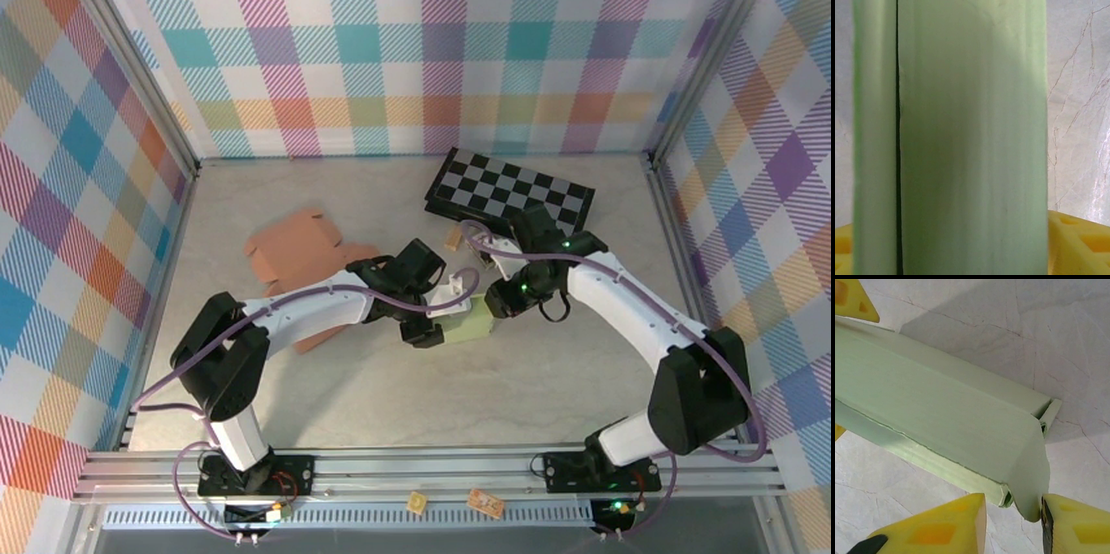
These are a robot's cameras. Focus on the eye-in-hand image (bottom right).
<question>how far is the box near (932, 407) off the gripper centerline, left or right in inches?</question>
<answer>Left: 1.0 in</answer>
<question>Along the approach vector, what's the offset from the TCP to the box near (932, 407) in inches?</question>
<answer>0.3 in</answer>
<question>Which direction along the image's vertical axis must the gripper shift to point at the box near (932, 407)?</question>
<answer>Up</answer>
